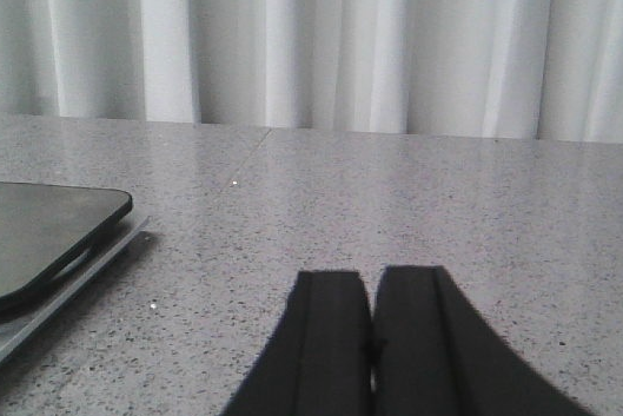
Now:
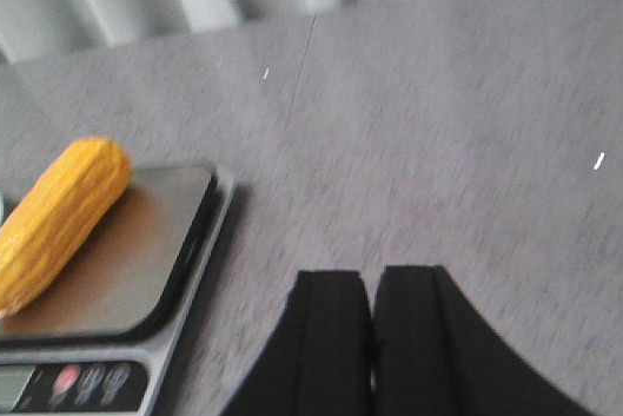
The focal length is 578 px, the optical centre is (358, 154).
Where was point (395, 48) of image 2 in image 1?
[338, 161]
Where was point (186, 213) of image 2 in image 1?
[85, 225]
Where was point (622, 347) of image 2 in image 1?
hidden
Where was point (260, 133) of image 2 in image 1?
[187, 198]
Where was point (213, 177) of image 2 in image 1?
[129, 202]
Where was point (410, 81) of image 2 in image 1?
[347, 185]
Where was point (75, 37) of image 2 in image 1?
[28, 103]
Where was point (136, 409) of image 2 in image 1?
out of view
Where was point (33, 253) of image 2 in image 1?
out of view
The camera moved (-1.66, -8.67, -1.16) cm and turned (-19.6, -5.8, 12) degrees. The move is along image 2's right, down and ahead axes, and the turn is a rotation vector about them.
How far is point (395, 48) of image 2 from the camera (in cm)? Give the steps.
Same point in image 1: (338, 161)
Lens distortion: small
Corrected for the turn = (338, 161) rotated by (19.6, 5.8, -12) degrees = (378, -45)
Shift in y = -45 - 48 = -93 px
Pixels from centre = -45 - 154 = -199 px
Depth = (focal length * move down - pixels from centre * move ahead) / shift = (578 * (-8.67) - (-199) * (-1.16)) / (-93) = (-5011.26 - 230.84) / (-93) = -5242.1 / (-93) = 56.4 cm
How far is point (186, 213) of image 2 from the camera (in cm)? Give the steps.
Same point in image 1: (85, 225)
Lens distortion: small
Corrected for the turn = (85, 225) rotated by (19.6, 5.8, -12) degrees = (153, 75)
Shift in y = 75 - 213 = -138 px
Pixels from centre = 75 - 154 = -79 px
Depth = (focal length * move down - pixels from centre * move ahead) / shift = (578 * (-8.67) - (-79) * (-1.16)) / (-138) = (-5011.26 - 91.64) / (-138) = -5102.9 / (-138) = 37.0 cm
